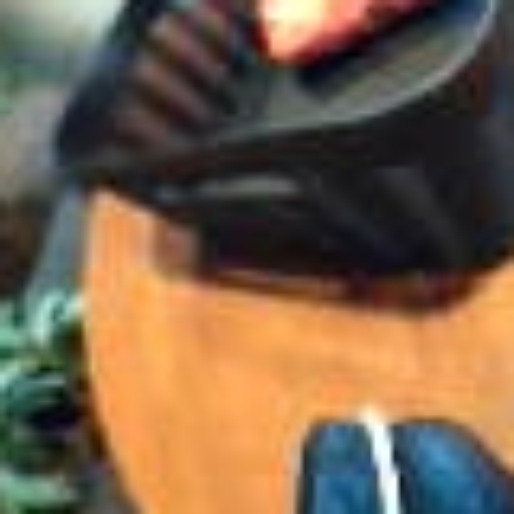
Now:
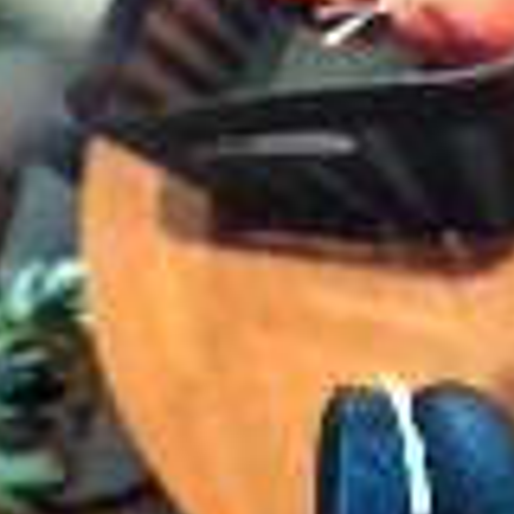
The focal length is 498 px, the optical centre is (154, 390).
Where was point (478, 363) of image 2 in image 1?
[445, 401]
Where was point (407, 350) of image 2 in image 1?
[378, 388]
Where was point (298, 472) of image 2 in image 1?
[275, 506]
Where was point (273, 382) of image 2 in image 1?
[252, 417]
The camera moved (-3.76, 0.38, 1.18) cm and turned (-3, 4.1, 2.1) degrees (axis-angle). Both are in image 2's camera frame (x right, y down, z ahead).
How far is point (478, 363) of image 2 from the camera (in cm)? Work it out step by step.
Match in image 1: (445, 401)
Lens distortion: too large to triangulate
Estimated depth ≈ 21.7 cm
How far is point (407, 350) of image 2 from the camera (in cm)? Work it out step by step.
Match in image 1: (378, 388)
Lens distortion: too large to triangulate
Estimated depth ≈ 24.4 cm
